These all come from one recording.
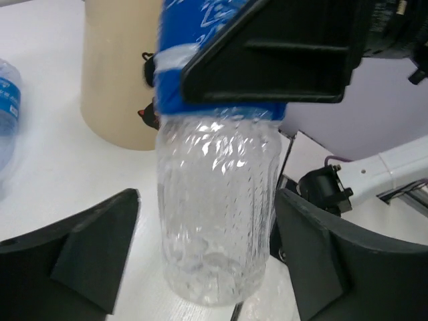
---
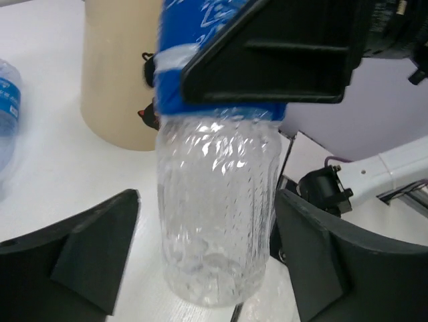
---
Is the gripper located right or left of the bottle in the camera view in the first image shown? right
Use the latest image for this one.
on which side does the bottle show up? left
